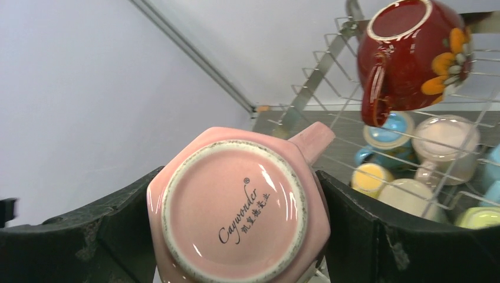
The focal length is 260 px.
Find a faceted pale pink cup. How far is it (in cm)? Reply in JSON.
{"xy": [236, 210], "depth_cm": 8.6}
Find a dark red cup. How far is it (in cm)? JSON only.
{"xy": [415, 44], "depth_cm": 23.5}
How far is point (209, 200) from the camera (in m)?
0.087
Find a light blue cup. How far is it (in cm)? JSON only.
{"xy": [390, 142], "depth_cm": 45.6}
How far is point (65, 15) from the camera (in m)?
0.586
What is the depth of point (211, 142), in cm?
9.4
